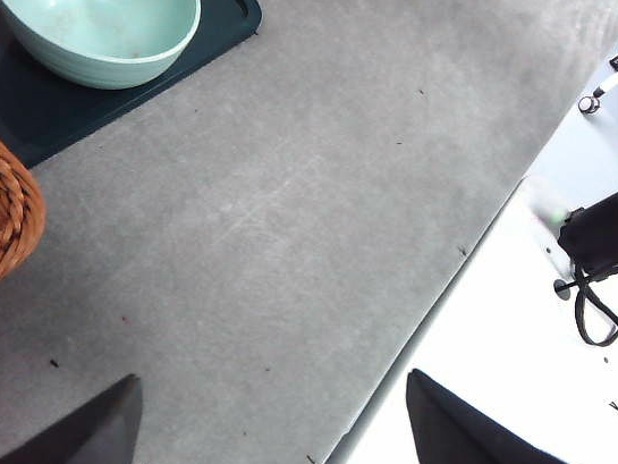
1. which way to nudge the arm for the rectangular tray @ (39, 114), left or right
Left
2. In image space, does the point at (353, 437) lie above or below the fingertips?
Below
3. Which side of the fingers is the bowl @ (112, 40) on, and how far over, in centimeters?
Left by 11.5 centimeters
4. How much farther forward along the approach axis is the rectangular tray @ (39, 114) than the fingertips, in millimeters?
226 millimeters
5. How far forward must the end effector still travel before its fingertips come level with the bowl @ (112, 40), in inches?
11.3 inches
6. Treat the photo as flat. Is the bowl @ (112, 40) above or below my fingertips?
Above
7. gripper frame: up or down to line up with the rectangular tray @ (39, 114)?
Up
